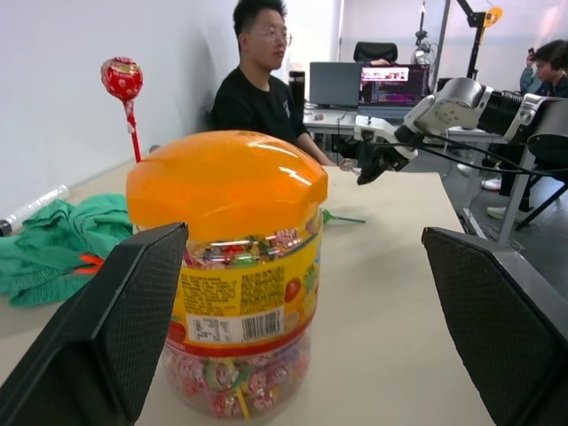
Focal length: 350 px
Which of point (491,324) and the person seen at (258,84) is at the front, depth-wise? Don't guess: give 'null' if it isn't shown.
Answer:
point (491,324)
